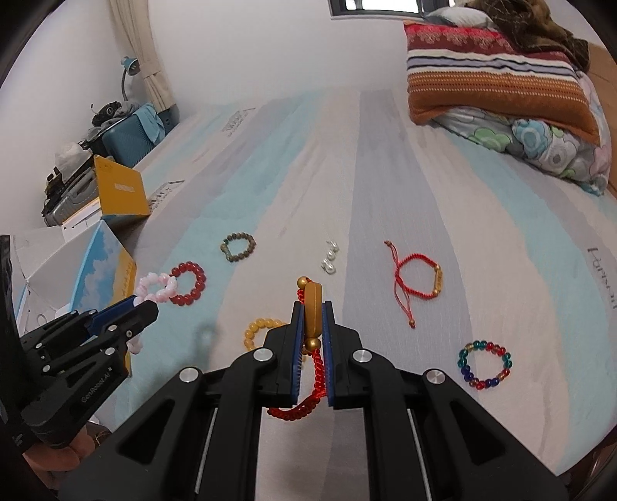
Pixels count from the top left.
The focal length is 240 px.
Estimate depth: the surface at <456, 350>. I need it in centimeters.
20.3 centimeters
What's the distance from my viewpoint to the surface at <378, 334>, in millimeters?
232 millimeters
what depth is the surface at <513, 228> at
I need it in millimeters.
299 millimeters
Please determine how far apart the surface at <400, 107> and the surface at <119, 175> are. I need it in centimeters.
92.9 centimeters
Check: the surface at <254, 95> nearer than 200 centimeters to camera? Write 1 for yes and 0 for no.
1
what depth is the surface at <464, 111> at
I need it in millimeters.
527 millimeters
